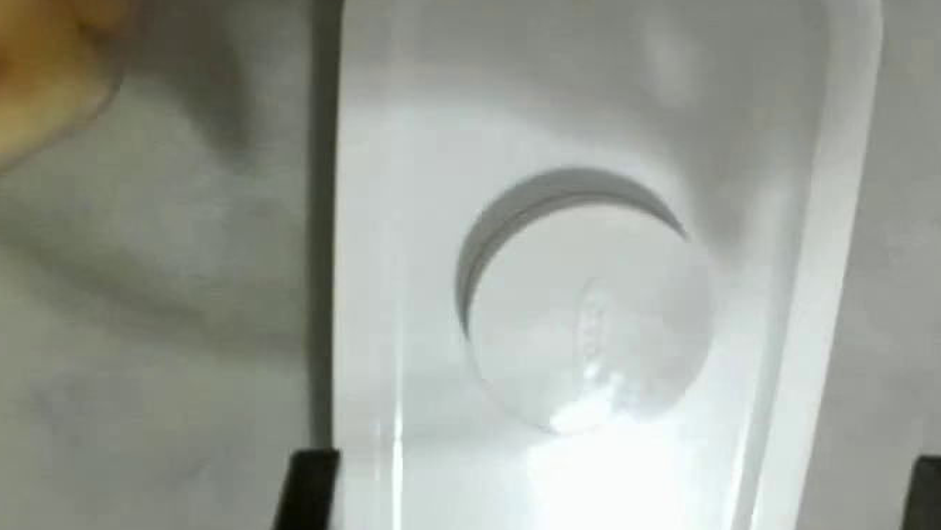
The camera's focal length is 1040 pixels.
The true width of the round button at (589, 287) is 0.06 metres.
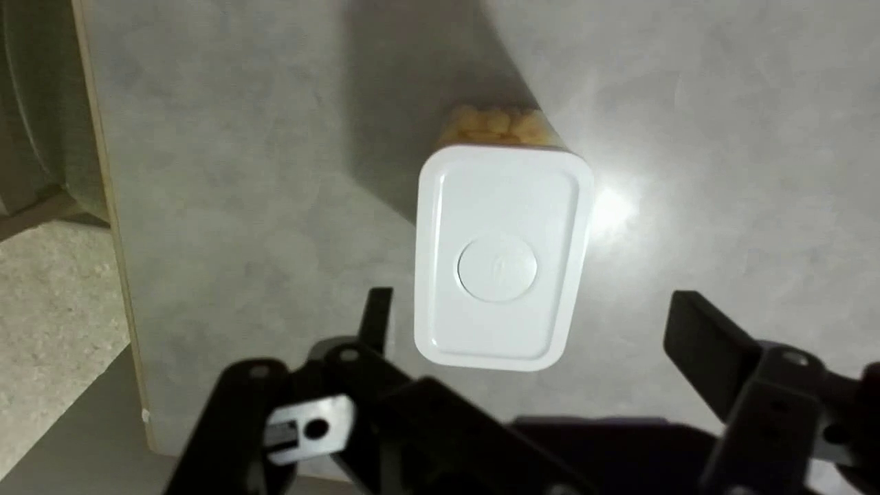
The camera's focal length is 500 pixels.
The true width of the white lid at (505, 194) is 0.10 metres.
